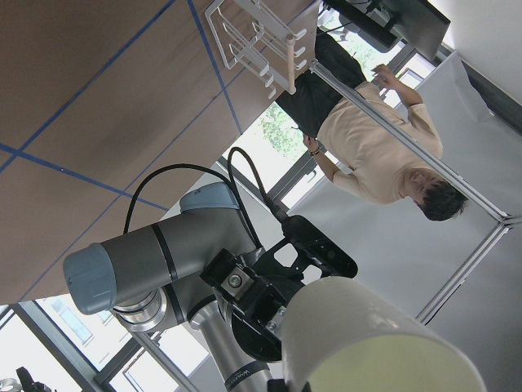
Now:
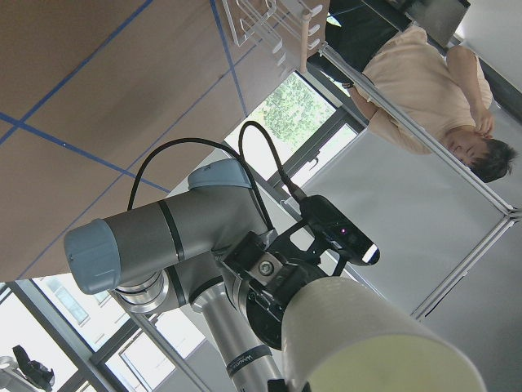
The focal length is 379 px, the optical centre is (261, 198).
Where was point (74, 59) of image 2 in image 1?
[70, 90]
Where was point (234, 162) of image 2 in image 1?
[222, 185]
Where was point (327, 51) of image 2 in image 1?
[317, 68]
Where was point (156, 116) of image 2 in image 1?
[151, 138]
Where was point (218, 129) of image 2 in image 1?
[213, 147]
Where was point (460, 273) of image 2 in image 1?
[458, 280]
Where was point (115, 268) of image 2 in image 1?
[111, 289]
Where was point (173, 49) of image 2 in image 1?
[165, 75]
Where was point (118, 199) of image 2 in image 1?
[118, 218]
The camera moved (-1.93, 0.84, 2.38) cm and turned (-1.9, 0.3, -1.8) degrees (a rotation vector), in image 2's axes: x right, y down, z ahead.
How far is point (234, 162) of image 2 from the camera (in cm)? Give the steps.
Match in image 1: (222, 185)
Lens distortion: small
With the camera's turn undone = (222, 185) rotated by (1.9, -0.3, 1.8) degrees = (221, 171)
Disparity in x = 221 − 234 = -13 px
Pixels from centre = 221 − 261 = -40 px
Depth = (focal length × move right − pixels from centre × move ahead) ÷ disparity = (379 × (-1.93) − (-40) × 2.38) ÷ (-13) = (-731.47 − (-95.2)) ÷ (-13) = -636.27 ÷ (-13) = 48.9 cm
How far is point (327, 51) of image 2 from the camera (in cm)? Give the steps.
Match in image 1: (317, 68)
Lens distortion: small
With the camera's turn undone = (317, 68) rotated by (1.9, -0.3, 1.8) degrees = (320, 56)
Disparity in x = 320 − 327 = -7 px, too small to triangulate
Estimated depth ≈ 138.6 cm
